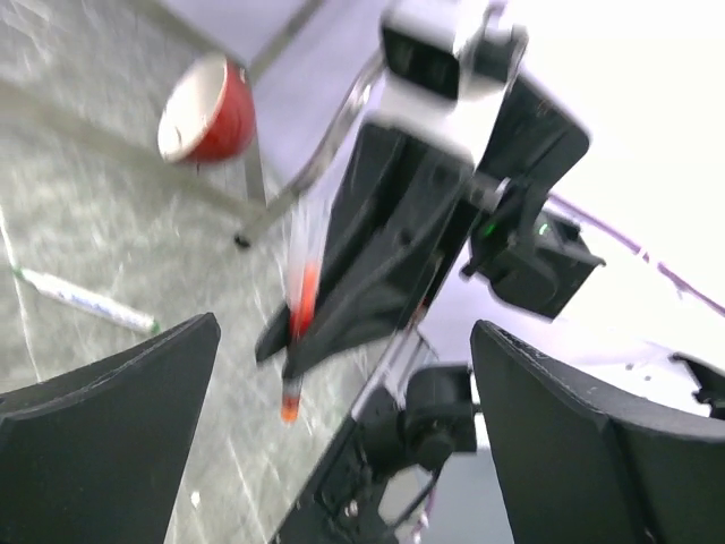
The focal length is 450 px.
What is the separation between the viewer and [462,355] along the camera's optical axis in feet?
2.485

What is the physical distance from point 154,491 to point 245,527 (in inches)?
11.63

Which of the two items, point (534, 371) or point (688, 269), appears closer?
point (534, 371)

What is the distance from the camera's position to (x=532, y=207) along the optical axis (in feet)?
0.929

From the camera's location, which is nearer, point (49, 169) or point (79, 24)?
point (49, 169)

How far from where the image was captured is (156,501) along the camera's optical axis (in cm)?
10.6

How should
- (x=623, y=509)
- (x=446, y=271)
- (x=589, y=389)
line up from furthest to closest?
(x=446, y=271), (x=589, y=389), (x=623, y=509)

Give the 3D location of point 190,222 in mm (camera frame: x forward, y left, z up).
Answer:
(491, 189, 58)

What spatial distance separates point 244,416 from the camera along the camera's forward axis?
1.339ft

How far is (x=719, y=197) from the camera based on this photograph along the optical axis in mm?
543

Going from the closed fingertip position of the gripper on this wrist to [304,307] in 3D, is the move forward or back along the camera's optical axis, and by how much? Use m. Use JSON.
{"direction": "forward", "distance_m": 0.037}

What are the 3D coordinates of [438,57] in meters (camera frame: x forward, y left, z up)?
(0.188, -0.033, 0.093)

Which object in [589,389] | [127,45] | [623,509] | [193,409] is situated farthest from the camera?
[127,45]

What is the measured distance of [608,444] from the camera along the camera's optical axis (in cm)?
6.8

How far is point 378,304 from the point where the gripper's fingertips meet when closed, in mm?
65

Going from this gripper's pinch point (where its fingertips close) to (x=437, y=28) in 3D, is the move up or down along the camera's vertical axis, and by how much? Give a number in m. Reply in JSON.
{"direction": "up", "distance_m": 0.117}

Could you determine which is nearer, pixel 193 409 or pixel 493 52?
pixel 193 409

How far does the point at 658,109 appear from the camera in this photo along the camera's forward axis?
53.7 centimetres

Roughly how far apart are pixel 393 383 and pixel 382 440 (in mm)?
155

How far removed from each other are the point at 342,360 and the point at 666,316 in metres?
0.357

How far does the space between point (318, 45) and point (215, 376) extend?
51.1cm

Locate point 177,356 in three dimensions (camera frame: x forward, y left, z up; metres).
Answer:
(0.115, 0.048, -0.021)

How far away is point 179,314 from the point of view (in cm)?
41.4

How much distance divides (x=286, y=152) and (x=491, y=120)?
1.871 ft

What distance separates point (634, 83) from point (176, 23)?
0.608 metres

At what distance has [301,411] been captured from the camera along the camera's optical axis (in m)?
0.467

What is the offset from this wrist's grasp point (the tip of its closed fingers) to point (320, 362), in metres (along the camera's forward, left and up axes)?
(0.051, 0.013, -0.022)
